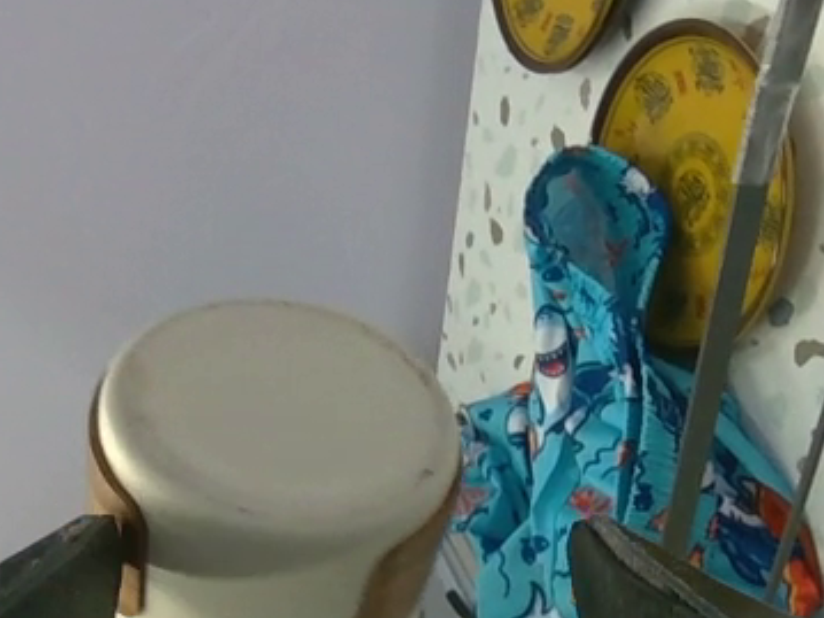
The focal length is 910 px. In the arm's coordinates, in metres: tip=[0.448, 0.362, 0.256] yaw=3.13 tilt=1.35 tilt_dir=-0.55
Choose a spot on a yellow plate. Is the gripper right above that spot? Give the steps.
Yellow plate: at (678, 97)
Spot straight below the gripper: (342, 517)
Error right in the image ≈ -0.257 m, after correcting for the viewing angle (in raw pixels, the point is right of the landing spot)
Error up in the image ≈ 0.060 m
Image right, in the arm's axes = (cos(yaw), sin(yaw)) = (cos(3.13), sin(3.13)) = (-1.000, 0.012)
Image up, in the arm's axes = (-sin(yaw), cos(yaw)) = (-0.012, -1.000)
Move = error right * image right + error up * image up = -0.257 * (-1.000, 0.012) + 0.060 * (-0.012, -1.000) = (0.256, -0.063) m
New position = tip + move = (0.448, 0.362) + (0.256, -0.063) = (0.704, 0.299) m
Length of the move = sqrt(0.256^2 + (-0.063)^2) = 0.264 m
Lined up (within 0.02 m)? 0.264 >= 0.02, so no
